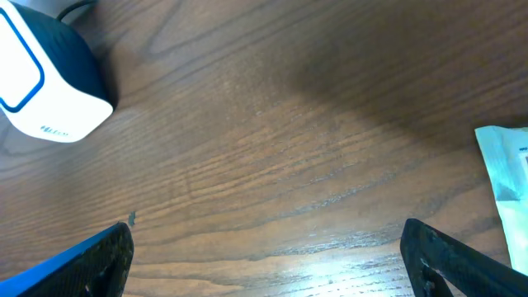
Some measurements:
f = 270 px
- How far laterally do the gripper fingers have to travel to be aligned with the pale green wipes packet?
- 134 mm to the right.
- Please report the up or down distance, in the wrist camera image, between the gripper's pointing line and the pale green wipes packet.
- 12 mm up.
- Please report the distance between the lens and the pale green wipes packet.
- 147 mm.
